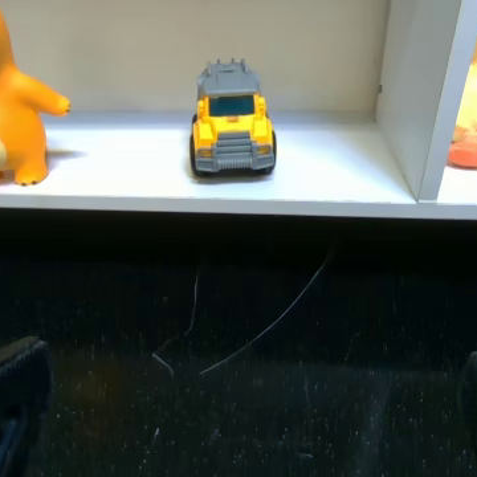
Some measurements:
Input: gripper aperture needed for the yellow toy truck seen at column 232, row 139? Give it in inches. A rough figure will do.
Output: roughly 2 in
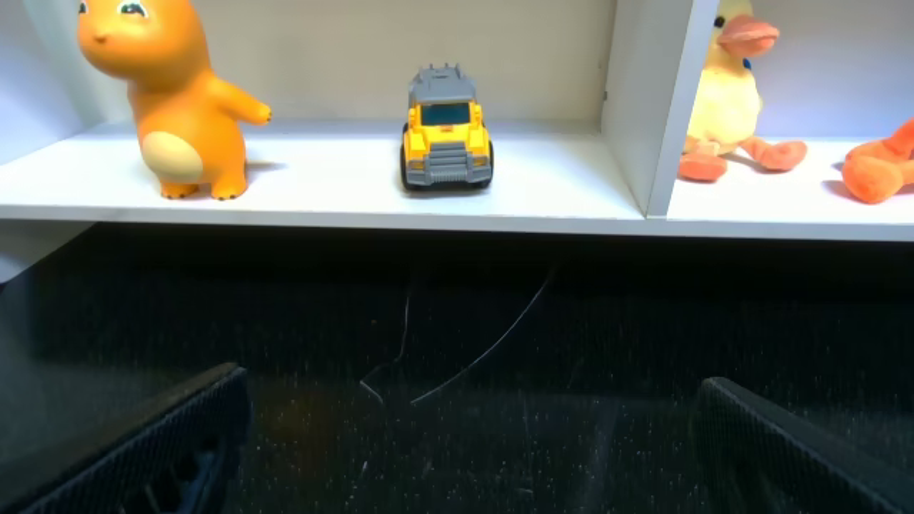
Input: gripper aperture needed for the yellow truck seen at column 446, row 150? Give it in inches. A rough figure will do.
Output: roughly 2 in
